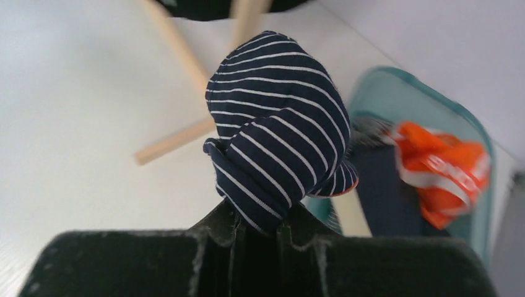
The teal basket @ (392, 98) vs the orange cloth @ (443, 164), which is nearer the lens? orange cloth
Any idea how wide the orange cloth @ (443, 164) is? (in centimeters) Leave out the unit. 11.3
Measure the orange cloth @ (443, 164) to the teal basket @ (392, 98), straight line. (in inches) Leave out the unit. 5.8
